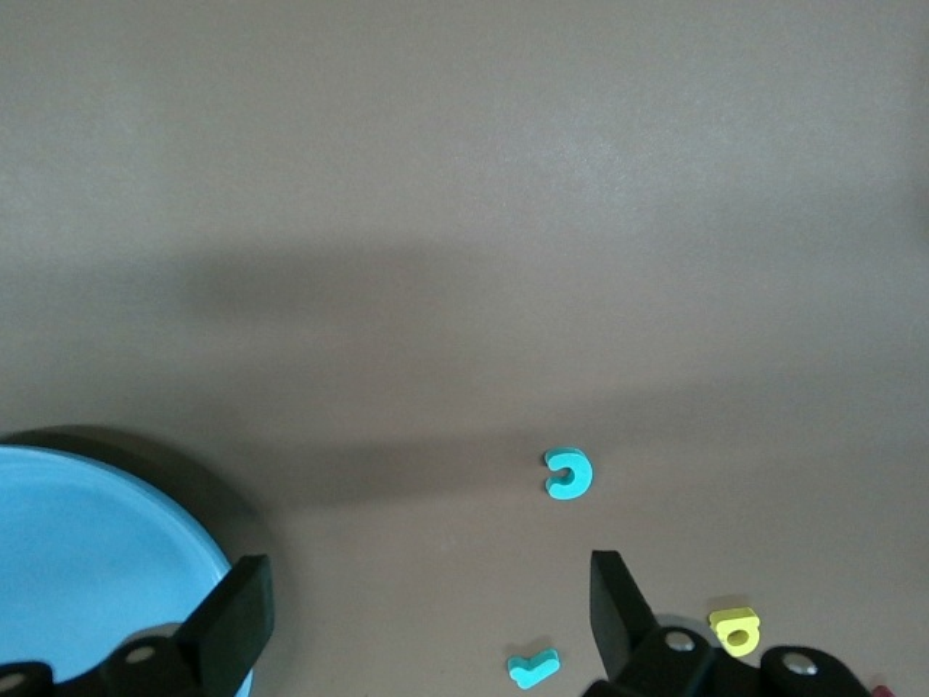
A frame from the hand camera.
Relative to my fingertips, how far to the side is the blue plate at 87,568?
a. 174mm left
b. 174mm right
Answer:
a
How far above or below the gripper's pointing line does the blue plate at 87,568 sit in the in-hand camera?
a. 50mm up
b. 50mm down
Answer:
b
